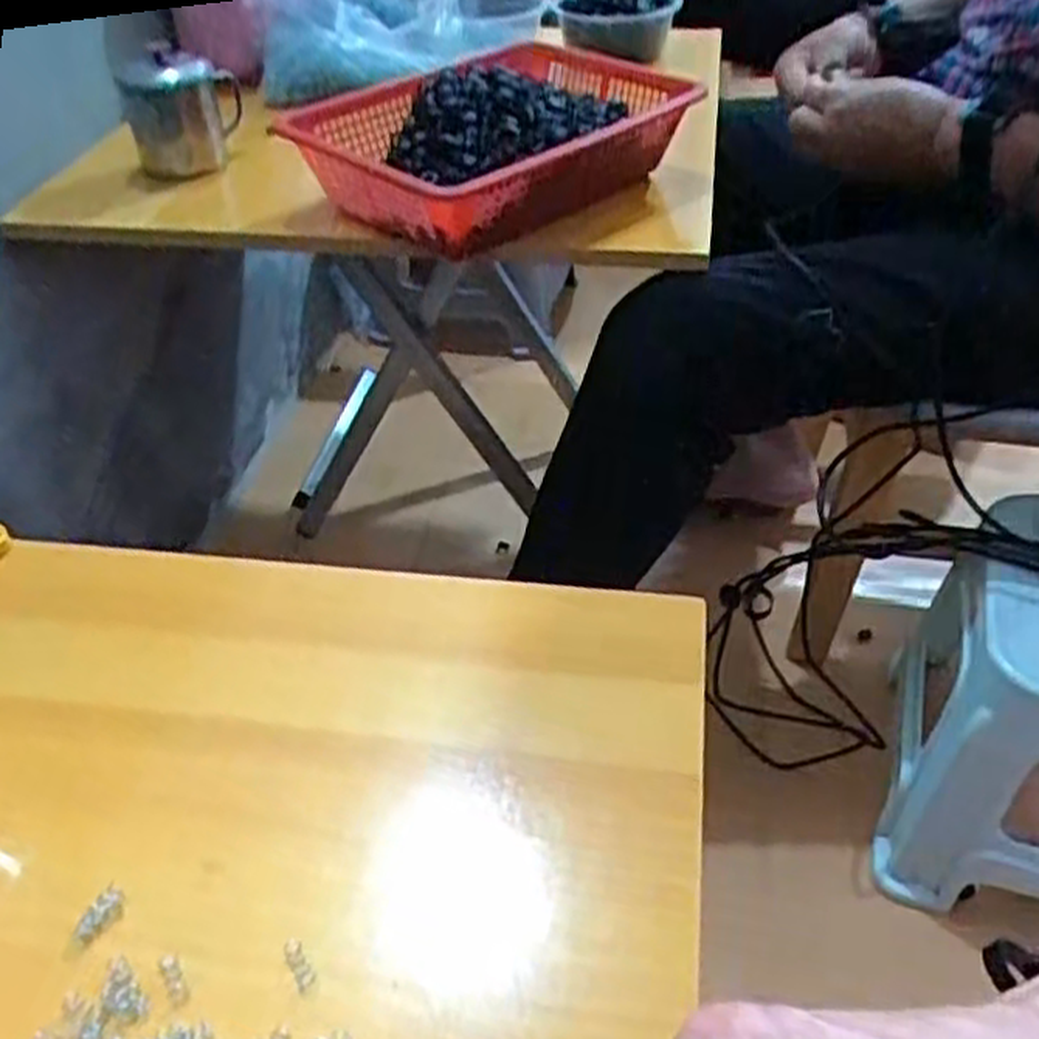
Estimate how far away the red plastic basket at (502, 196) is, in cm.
84.4
